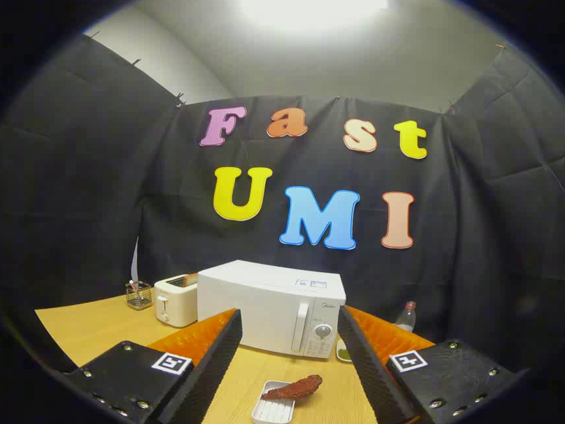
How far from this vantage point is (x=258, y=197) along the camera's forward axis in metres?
1.034

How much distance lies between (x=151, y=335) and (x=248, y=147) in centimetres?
107.8

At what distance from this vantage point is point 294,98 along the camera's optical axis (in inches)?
45.57

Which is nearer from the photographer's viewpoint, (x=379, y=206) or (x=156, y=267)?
(x=379, y=206)

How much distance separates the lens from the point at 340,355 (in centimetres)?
46.5

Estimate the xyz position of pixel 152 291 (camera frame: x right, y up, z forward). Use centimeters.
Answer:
(-61.7, -41.0, 80.6)

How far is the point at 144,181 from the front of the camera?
1102mm

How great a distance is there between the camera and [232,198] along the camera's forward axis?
1062mm

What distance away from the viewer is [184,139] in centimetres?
120.1

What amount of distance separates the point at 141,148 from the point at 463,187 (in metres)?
1.799

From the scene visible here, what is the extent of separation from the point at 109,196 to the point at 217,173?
63.9 cm

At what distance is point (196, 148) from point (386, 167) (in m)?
1.070

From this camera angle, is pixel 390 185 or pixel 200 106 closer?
pixel 390 185

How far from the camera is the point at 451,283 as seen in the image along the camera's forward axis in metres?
0.747

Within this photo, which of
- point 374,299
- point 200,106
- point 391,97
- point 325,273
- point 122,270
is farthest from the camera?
point 391,97

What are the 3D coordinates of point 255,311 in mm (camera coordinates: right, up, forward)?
(-72, -290, 491)

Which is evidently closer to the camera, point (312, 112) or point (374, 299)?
point (374, 299)

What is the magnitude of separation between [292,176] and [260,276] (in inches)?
23.64

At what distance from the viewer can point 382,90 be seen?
2079 mm

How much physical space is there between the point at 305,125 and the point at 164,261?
45.62 inches

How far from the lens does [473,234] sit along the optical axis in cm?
70.8

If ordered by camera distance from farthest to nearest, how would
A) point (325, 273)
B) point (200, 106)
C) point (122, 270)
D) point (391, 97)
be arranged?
1. point (391, 97)
2. point (200, 106)
3. point (122, 270)
4. point (325, 273)

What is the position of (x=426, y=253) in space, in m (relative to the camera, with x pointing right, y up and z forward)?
(0.667, -0.209, 0.818)
